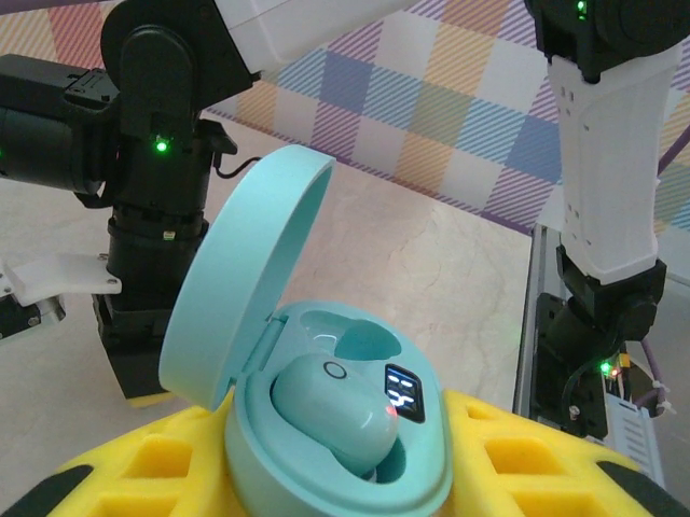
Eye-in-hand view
I'm trying to tell which is farther from the camera, the spot at 400,424 or the spot at 342,63. Use a full sentence.
Answer: Comparing the spot at 342,63 and the spot at 400,424, the more distant object is the spot at 342,63.
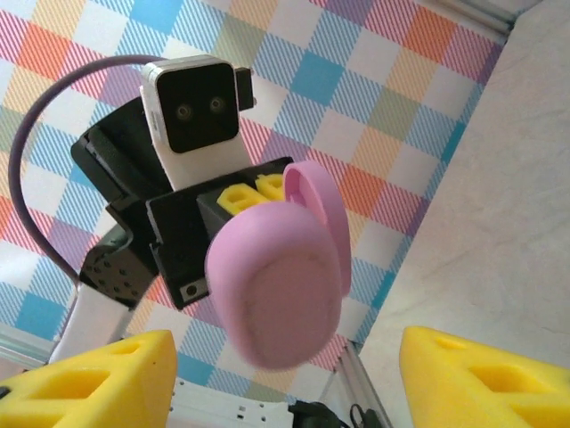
I'm trying to tell which is farther from the camera, the spot at 415,204 or the spot at 207,288. Use a full sentence.
Answer: Comparing the spot at 207,288 and the spot at 415,204, the more distant object is the spot at 415,204.
